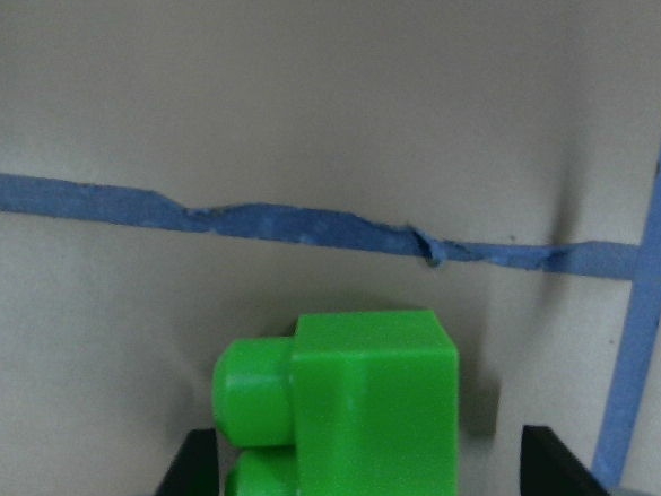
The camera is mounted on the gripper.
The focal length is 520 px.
Is the spot at 433,356 in front of the spot at 536,113, as seen from the camera? (Y/N)
Y
I need the actual distance from the spot at 556,223 to the spot at 344,242, not the on-screen one.
approx. 5.8 centimeters
What's the depth of the spot at 556,223 in this frame?
approx. 14.3 centimeters
Need depth of the spot at 396,202 from the camera.
approx. 14.2 centimeters
Depth reading at the spot at 406,109?
approx. 13.8 centimeters
How far is the spot at 396,202 away from the spot at 536,113?
approx. 4.3 centimeters
Need depth of the spot at 344,242 from the camera.
approx. 14.4 centimeters
What's the camera depth reading for the spot at 549,424?
approx. 15.4 centimeters
